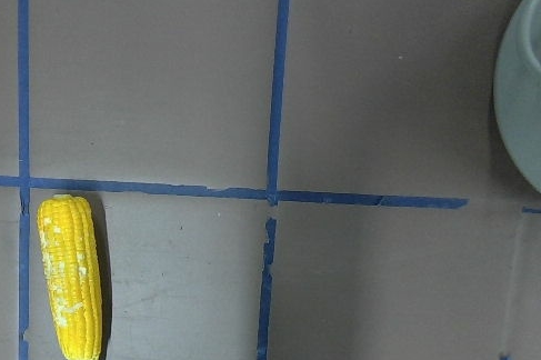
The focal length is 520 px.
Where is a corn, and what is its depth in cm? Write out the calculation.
Location: (66, 230)
Opposite edges: (48, 294), (100, 286)
Size in pixels = √((100 − 48)² + (294 − 286)²) = 53 px
Real size ≈ 4.6 cm
Depth = focal length × real size ÷ size in pixels = 520 × 4.6 ÷ 53 = 45.1 cm
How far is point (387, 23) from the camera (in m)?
0.46
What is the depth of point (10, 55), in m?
0.47
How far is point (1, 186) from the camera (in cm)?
49.3
